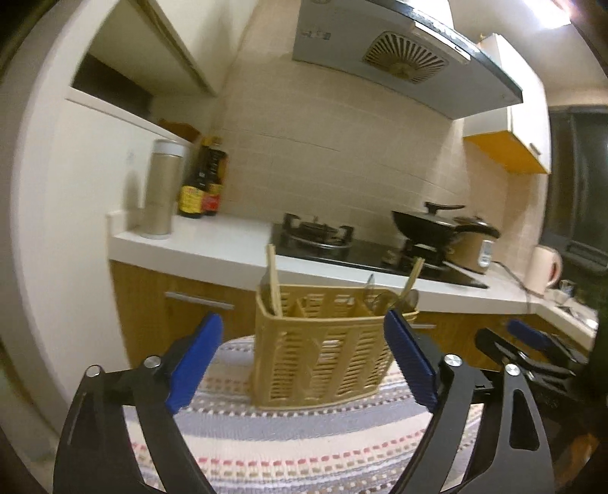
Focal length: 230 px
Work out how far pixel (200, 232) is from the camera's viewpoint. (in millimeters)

Estimated at 527mm.

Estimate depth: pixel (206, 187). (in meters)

That's 0.682m.

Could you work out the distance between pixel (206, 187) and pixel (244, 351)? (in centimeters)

My estimate is 54.9cm.

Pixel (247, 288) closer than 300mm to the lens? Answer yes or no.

no

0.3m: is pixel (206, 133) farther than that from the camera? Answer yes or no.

yes

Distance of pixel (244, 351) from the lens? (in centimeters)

It's about 33.1cm away.

